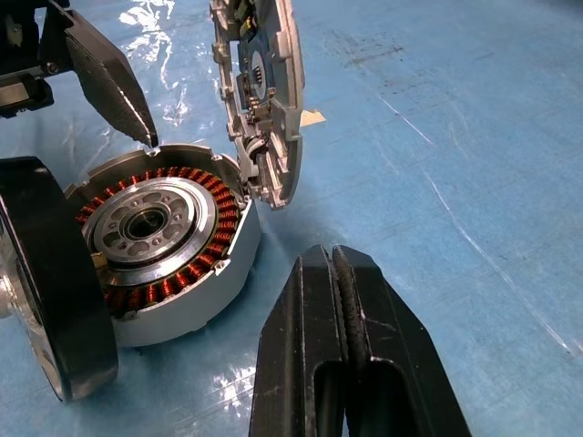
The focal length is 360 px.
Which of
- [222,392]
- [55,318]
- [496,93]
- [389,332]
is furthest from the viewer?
[496,93]

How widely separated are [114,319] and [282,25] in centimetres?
10.7

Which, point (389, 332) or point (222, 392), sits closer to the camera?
point (389, 332)

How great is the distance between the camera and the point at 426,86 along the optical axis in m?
0.261

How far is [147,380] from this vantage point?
0.144 m

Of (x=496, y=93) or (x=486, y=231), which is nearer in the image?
(x=486, y=231)

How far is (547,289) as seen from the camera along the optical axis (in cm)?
15.4

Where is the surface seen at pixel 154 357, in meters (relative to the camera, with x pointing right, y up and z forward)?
(-0.055, -0.057, 0.148)

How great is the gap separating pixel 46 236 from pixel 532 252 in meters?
0.191

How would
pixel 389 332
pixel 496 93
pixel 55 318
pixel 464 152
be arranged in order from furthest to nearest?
pixel 496 93, pixel 464 152, pixel 55 318, pixel 389 332

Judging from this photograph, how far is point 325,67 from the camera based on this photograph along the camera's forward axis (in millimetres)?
290

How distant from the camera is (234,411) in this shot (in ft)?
0.437

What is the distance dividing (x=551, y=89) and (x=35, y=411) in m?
0.346

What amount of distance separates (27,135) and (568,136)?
372mm

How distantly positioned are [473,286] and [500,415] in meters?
0.050

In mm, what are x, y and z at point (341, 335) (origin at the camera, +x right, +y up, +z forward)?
(10, -21, 65)

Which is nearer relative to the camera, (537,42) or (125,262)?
(125,262)

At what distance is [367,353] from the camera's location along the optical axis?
0.061 metres

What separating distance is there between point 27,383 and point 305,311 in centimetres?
14.8

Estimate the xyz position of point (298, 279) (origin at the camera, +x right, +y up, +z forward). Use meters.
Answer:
(0.002, -0.013, 0.078)

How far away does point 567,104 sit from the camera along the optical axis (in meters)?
0.235

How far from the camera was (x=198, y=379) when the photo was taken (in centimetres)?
14.2

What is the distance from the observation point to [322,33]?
0.334m
